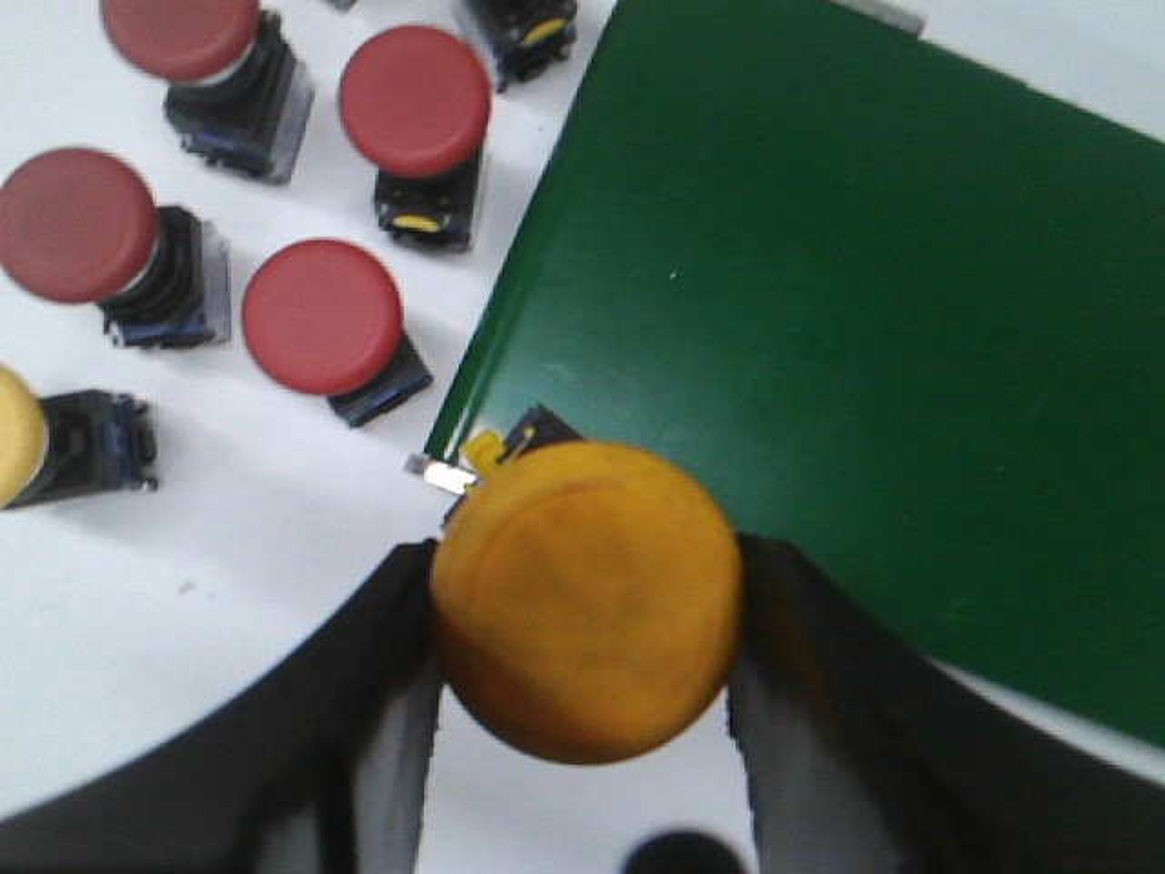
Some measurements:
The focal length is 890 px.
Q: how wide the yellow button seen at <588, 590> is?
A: I'd say 0.038m.
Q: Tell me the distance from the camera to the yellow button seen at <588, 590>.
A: It's roughly 0.106m from the lens.
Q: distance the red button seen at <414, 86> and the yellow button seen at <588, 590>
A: It comes to 0.160m.
